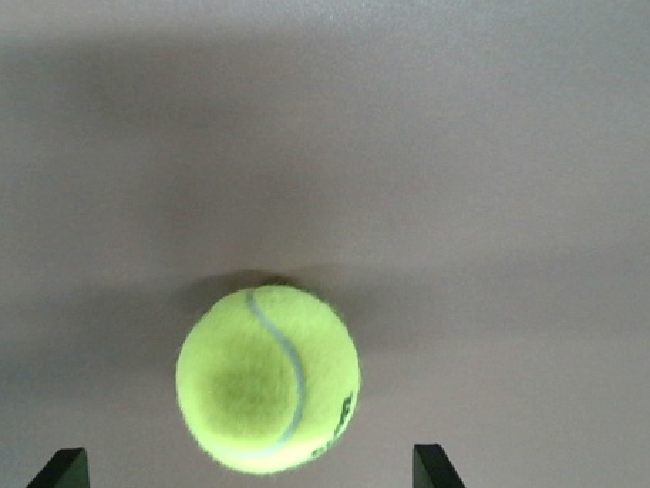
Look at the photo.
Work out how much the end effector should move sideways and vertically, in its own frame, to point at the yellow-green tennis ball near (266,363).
0.4 cm to the right, 2.2 cm up
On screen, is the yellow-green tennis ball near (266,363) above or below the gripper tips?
Above
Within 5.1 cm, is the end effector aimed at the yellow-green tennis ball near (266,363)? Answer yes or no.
Yes
